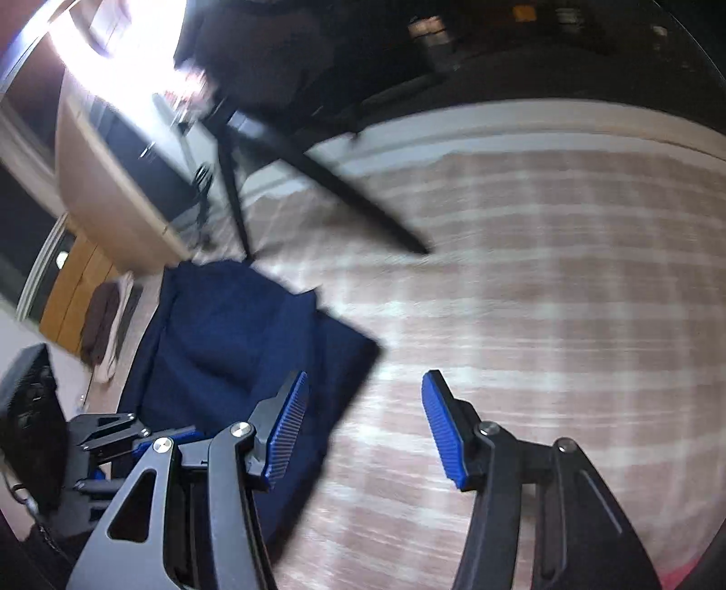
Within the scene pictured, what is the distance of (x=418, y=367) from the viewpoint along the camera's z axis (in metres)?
0.143

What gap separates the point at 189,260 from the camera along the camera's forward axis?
1.185 ft

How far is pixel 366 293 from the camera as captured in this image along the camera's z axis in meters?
0.185

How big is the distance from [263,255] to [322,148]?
0.188 meters

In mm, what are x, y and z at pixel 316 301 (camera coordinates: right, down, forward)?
(-36, 0, 205)

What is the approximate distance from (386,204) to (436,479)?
20.0 cm

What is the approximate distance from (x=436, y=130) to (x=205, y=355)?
32.6 centimetres

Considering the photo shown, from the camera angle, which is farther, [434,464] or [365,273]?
[365,273]

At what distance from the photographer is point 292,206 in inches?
11.78

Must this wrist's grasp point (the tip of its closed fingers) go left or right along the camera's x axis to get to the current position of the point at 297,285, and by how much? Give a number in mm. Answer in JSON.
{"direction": "left", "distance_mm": 56}

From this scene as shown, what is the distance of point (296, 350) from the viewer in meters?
0.191

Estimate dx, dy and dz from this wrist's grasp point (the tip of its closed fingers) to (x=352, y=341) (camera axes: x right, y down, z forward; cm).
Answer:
(-0.9, -1.2, 4.2)

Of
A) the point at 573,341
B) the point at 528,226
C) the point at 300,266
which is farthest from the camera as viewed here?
the point at 300,266

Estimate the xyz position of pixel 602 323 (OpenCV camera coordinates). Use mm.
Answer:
(118, 11, 101)

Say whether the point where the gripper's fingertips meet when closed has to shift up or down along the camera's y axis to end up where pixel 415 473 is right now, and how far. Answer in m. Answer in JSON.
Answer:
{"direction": "down", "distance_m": 0.047}

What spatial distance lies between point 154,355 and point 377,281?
33.9cm

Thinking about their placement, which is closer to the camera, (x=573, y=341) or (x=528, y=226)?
(x=573, y=341)

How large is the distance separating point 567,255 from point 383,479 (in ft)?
0.516

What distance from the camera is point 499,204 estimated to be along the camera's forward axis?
0.541ft

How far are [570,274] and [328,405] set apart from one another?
15.8cm

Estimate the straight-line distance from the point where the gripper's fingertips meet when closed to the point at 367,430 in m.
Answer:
0.034

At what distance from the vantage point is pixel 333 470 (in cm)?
13.5

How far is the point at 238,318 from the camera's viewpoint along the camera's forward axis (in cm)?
24.2

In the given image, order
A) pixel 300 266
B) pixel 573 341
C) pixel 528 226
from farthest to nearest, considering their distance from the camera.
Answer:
pixel 300 266 → pixel 528 226 → pixel 573 341

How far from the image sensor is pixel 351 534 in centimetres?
11.1

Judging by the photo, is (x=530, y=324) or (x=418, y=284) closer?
(x=530, y=324)

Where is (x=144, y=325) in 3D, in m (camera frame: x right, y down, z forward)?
(-0.450, 0.048, 0.440)
